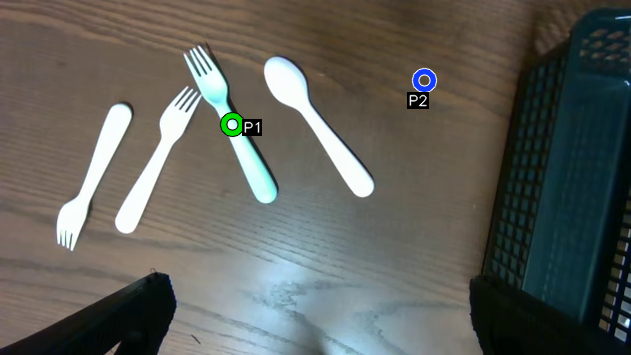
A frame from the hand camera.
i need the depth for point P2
11.9 in
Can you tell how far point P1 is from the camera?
12.2 in
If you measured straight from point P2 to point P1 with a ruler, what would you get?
7.4 in
